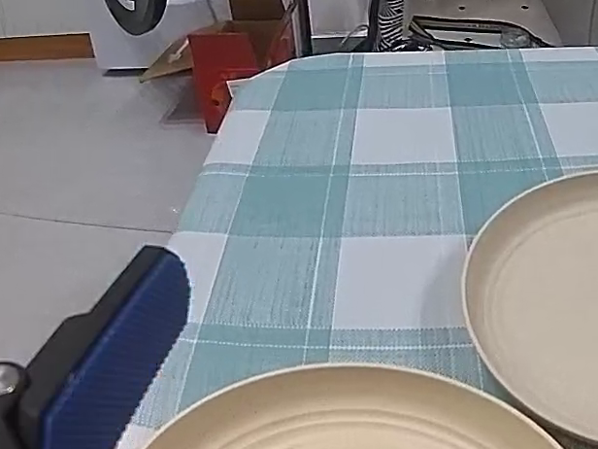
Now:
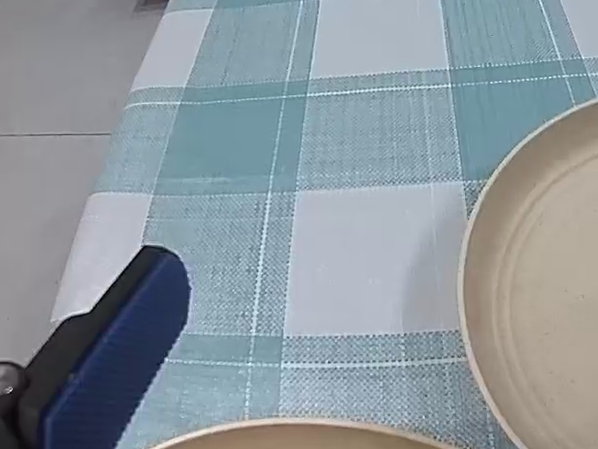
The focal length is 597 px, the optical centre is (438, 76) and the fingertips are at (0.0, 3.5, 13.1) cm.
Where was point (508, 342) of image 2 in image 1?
[496, 332]
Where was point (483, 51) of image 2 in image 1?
[482, 150]
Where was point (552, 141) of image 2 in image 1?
[532, 203]
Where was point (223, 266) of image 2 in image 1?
[285, 283]
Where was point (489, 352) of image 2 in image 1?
[483, 333]
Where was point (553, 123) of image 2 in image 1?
[532, 191]
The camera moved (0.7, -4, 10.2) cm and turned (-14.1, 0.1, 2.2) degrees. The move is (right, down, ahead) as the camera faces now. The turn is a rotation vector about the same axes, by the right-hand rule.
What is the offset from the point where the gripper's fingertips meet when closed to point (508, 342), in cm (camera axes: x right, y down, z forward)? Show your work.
Same point in image 1: (496, 332)
Lens distortion: significant, but it mostly cancels in the depth
Corrected for the turn = (496, 332) rotated by (14.1, -0.1, -2.2) degrees = (497, 170)
Shift in y = 170 - 342 = -172 px
Pixels from centre = 170 - 76 = 94 px
Depth = (focal length * move down - pixels from centre * move ahead) / shift = (597 * (-4) - 94 * 10.2) / (-172) = (-2388 - 958.8) / (-172) = -3346.8 / (-172) = 19.5 cm
Right of the camera: about 2.5 cm
Down from the camera: about 9.4 cm
From the fingertips = (right, down, depth) - fingertips = (2.5, 9.4, 19.5) - (0.0, 3.5, 13.1) = (2.5, 5.9, 6.4) cm
Between the fingers? no
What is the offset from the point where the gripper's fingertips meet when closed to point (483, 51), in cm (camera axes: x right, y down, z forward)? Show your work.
Same point in image 1: (482, 150)
Lens distortion: small
Corrected for the turn = (482, 150) rotated by (14.1, -0.1, -2.2) degrees = (481, 1)
Shift in y = 1 - 51 = -50 px
Pixels from centre = 1 - 76 = -75 px
Depth = (focal length * move down - pixels from centre * move ahead) / shift = (597 * (-4) - (-75) * 10.2) / (-50) = (-2388 - (-765)) / (-50) = -1623 / (-50) = 32.5 cm
Right of the camera = (x - centre x) * depth / focal length = (483 - 438) * 32.5 / 597 = 2.4 cm
Down from the camera = (y - centre y) * depth / focal length = (51 - 76) * 32.5 / 597 = -1.4 cm
From the fingertips = (right, down, depth) - fingertips = (2.4, -1.4, 32.5) - (0.0, 3.5, 13.1) = (2.4, -4.9, 19.4) cm
Between the fingers? no
